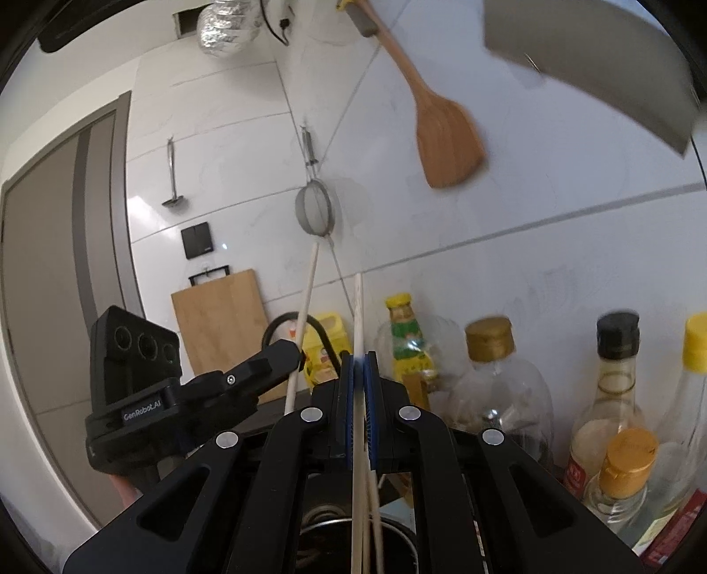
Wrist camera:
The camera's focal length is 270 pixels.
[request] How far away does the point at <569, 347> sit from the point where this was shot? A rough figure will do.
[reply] 18 centimetres
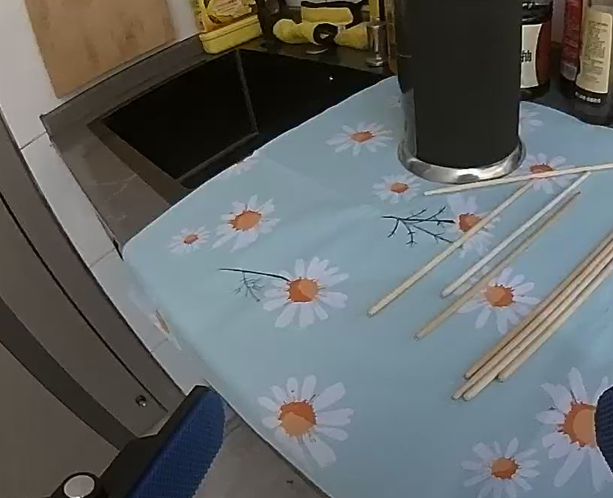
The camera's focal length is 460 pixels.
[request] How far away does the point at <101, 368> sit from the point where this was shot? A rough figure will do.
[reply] 106 centimetres
